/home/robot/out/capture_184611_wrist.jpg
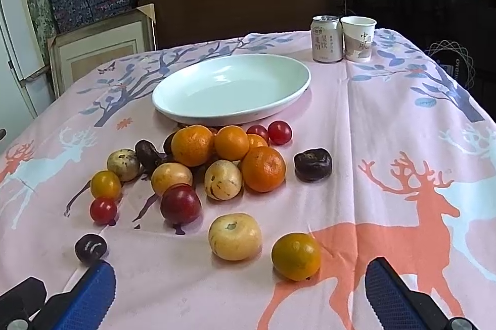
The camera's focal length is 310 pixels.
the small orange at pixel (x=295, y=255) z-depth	22.3 cm
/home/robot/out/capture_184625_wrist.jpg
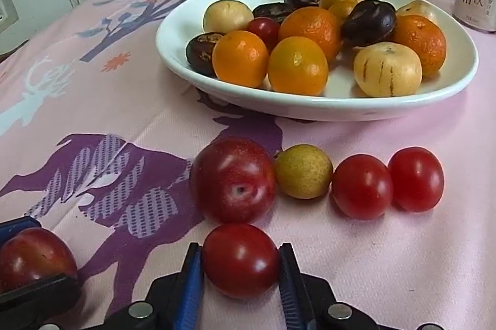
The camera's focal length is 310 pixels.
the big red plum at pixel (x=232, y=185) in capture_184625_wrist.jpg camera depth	12.4 cm
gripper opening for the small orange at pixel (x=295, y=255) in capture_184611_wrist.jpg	3.8 cm
